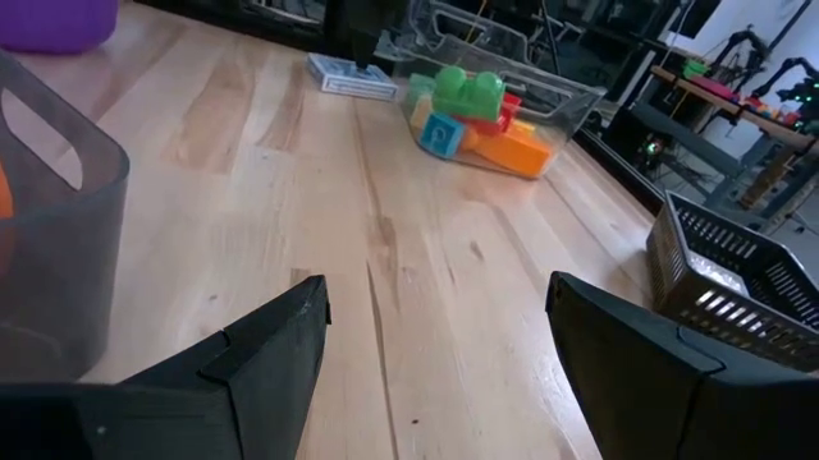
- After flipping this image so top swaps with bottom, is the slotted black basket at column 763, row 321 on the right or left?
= right
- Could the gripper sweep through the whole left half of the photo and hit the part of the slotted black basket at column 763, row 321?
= no
